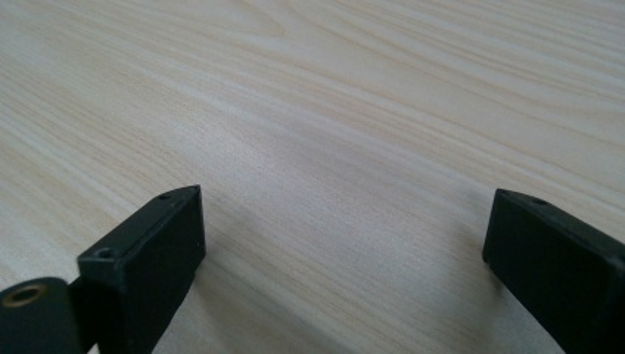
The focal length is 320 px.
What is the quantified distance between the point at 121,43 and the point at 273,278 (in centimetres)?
12.7

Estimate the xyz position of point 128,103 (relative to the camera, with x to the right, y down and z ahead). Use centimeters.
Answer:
(-7.4, -2.9, 12.8)

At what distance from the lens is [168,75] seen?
13.5cm

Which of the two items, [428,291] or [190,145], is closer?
[428,291]

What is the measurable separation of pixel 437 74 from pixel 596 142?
6.4cm

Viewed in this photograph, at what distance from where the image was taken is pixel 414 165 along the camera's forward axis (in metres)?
0.115

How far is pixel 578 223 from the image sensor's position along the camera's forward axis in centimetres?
6.6

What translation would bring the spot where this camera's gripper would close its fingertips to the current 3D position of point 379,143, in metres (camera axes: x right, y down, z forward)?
(0.016, -0.019, 0.007)

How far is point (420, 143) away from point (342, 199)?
38 millimetres

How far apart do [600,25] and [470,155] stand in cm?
10.5

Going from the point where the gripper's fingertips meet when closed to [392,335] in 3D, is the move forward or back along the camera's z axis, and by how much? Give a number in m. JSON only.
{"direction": "back", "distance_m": 0.022}

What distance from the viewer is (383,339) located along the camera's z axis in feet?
0.293

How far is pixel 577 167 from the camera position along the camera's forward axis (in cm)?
11.5

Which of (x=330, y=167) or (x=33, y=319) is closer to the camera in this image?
(x=33, y=319)

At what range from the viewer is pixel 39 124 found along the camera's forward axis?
12.3 centimetres

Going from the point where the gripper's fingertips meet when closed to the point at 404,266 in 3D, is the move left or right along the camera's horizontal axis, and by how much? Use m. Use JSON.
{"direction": "right", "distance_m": 0.020}

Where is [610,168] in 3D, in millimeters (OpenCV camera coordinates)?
(108, -3, 115)

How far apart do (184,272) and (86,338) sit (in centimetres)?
2.3

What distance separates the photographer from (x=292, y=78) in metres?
0.135

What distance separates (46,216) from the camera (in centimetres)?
10.6

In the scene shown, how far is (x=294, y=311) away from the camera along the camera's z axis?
9.3 cm

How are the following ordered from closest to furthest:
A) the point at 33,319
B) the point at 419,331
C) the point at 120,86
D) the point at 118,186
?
the point at 33,319
the point at 419,331
the point at 118,186
the point at 120,86

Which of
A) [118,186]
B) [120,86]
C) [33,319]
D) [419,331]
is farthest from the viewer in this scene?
[120,86]

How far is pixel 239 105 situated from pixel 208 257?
0.060 meters

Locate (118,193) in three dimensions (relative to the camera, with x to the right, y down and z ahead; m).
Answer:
(-0.066, 0.006, 0.110)

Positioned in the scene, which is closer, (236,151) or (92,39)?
(236,151)

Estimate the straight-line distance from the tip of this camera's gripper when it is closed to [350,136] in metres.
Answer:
0.024
